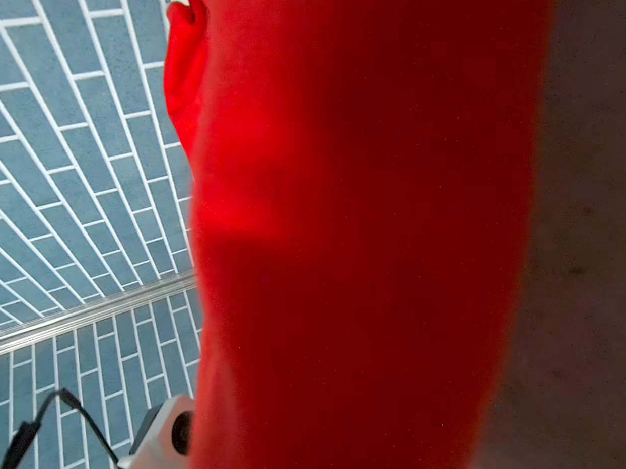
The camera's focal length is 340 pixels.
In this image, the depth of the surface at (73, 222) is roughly 0.54 m.
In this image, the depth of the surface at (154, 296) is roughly 0.75 m.
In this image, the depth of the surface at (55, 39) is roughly 0.36 m.
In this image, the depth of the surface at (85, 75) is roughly 0.40 m.
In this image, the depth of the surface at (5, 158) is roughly 0.42 m.
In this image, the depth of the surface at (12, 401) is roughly 0.62 m.
